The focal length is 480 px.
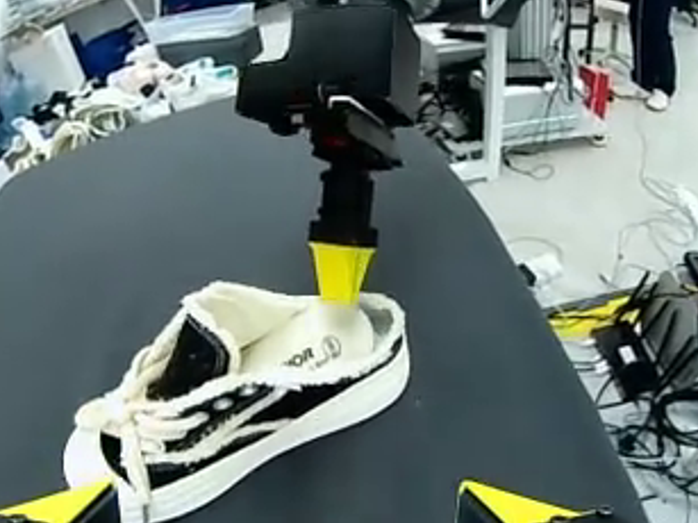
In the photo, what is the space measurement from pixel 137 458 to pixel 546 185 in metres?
1.784

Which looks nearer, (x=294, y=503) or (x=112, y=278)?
(x=294, y=503)

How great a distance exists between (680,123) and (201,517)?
109.08 inches

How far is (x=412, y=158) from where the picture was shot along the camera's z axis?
0.546 meters

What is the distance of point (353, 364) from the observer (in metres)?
0.290

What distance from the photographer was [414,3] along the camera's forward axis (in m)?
0.276

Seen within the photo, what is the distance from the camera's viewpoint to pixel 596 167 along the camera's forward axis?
1.803 metres

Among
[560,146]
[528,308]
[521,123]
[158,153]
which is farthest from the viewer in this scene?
[560,146]

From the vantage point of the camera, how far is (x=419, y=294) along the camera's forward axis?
0.396 meters

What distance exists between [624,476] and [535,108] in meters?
1.709

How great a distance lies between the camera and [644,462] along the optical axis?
32.91 inches

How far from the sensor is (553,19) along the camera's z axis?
1.668 m

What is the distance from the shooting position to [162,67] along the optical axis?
4.497 ft

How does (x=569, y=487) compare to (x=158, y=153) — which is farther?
(x=158, y=153)

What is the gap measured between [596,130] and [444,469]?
78.70 inches

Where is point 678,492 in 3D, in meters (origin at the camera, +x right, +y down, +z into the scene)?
(0.747, 0.465, 0.783)

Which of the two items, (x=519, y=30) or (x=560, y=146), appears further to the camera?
(x=560, y=146)

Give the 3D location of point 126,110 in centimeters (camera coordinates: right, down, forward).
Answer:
(-62.2, -45.4, 123.3)

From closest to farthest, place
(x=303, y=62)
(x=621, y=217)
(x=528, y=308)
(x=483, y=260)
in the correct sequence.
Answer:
(x=303, y=62) < (x=528, y=308) < (x=483, y=260) < (x=621, y=217)

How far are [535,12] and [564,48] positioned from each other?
0.668 ft

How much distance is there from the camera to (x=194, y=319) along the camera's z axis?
249 millimetres

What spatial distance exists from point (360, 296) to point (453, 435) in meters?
0.119

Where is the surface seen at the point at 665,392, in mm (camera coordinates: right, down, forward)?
(779, 283, 955)
